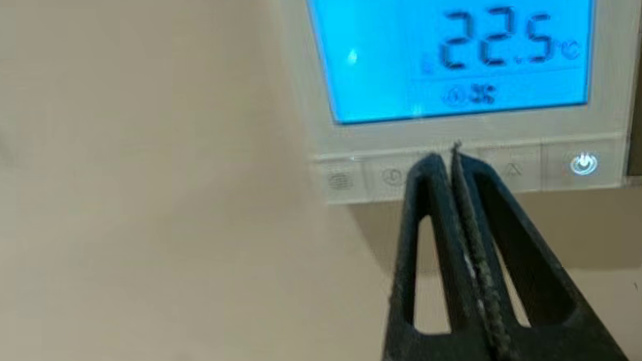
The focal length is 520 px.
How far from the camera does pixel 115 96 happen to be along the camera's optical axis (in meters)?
0.169

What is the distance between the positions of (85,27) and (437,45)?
0.103 m

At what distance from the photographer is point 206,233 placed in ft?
0.626

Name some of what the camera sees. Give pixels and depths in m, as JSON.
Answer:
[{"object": "lit power key", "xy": [582, 164], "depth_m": 0.127}]

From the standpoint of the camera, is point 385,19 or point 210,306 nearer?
point 385,19

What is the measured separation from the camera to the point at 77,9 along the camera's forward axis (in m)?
0.157

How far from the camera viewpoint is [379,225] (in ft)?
0.567

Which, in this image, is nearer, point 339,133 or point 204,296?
point 339,133

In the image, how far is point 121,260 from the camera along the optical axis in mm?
207

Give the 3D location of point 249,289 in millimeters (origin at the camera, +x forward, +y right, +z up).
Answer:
(201, -26, -41)

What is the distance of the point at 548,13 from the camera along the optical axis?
4.41 inches

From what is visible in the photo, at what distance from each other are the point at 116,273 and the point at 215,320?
0.042 m

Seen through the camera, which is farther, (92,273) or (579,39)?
(92,273)

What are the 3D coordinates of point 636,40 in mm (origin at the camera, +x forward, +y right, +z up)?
(110, 70, 31)

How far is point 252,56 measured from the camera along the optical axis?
15.3 cm

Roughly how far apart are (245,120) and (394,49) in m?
0.058

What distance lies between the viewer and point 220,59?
0.156 meters

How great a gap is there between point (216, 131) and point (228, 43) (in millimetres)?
29
